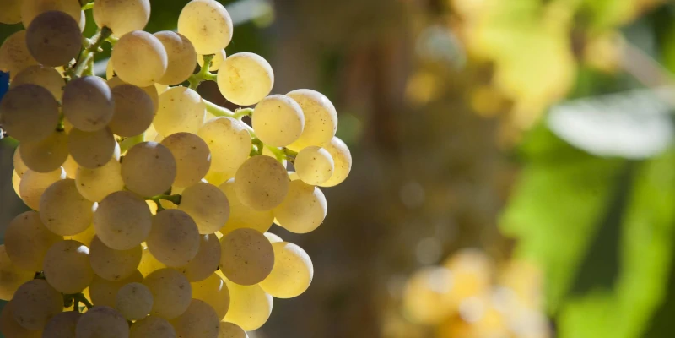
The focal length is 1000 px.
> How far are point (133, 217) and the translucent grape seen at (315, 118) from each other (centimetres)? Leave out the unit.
5.9
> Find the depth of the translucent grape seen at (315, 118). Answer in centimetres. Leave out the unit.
26.8
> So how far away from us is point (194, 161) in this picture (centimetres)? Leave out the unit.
24.7
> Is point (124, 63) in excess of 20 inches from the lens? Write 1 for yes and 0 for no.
0
